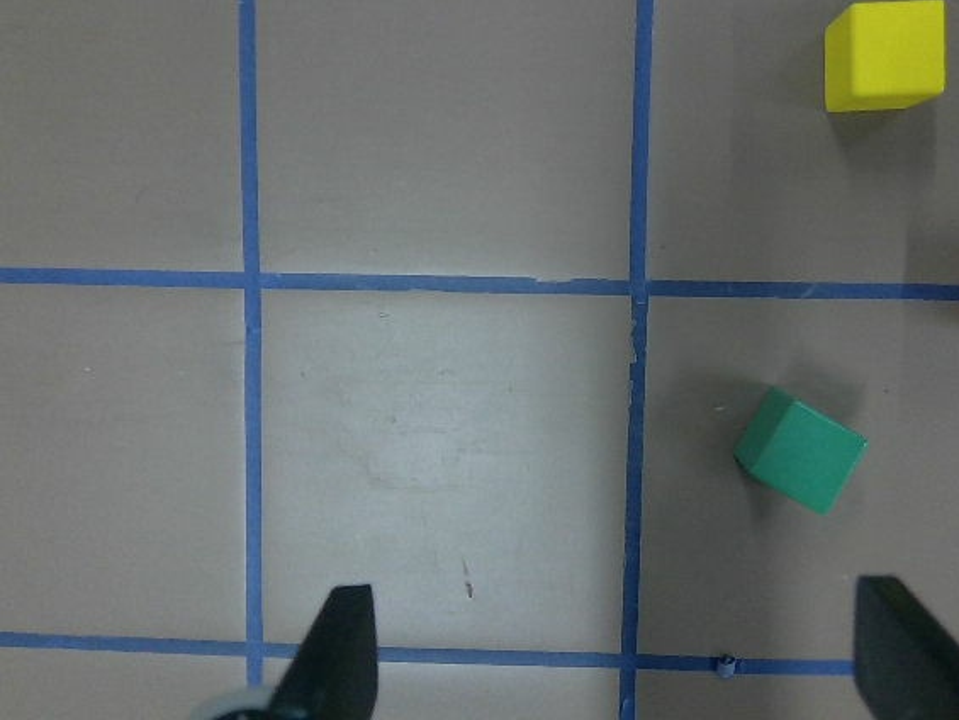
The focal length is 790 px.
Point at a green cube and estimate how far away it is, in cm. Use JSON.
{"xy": [793, 449], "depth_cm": 43.6}
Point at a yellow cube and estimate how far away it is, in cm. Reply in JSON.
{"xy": [885, 45], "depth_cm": 41.9}
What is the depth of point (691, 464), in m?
0.491
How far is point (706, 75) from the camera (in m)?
0.471
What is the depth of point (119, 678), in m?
0.511
